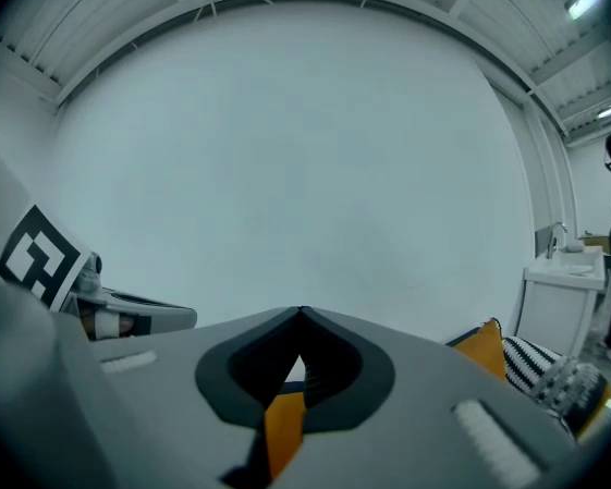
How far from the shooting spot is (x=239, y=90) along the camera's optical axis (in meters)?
0.424

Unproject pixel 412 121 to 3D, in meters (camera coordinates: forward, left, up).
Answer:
(0.454, -0.400, 0.446)

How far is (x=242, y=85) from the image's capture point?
1.390 feet

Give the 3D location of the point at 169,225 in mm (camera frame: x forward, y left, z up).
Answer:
(431, 432, 52)

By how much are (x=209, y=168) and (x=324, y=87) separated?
1.593ft

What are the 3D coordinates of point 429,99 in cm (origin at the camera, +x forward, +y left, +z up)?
(45.4, -54.1, 60.6)

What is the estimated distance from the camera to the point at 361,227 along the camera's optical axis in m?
0.457

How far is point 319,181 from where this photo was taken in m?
0.448

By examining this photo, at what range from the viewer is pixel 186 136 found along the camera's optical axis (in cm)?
42.3

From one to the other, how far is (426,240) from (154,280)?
2.979 feet

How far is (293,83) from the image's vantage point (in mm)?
432

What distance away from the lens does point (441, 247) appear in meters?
0.471

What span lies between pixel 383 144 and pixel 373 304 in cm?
50.5

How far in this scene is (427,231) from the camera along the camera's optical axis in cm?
46.7

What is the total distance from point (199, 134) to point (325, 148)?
1.391ft

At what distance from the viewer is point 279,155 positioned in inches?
17.35

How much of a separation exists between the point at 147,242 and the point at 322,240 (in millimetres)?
582

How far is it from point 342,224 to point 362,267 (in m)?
0.134
